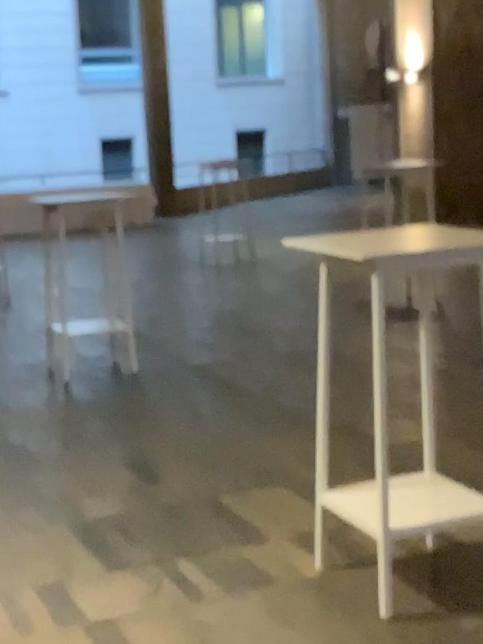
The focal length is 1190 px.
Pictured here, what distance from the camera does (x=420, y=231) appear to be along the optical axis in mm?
4006

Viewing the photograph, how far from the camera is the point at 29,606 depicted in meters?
4.00

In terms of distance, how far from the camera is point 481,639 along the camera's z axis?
3.62m

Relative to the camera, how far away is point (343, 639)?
3.67 metres
